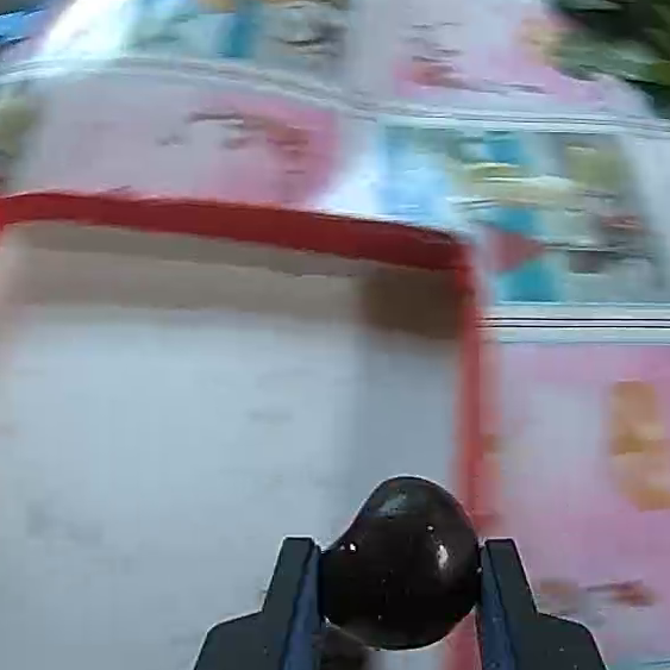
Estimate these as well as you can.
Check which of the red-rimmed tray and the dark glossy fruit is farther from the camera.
red-rimmed tray
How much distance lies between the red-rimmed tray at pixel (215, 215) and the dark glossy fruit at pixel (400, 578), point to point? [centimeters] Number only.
20
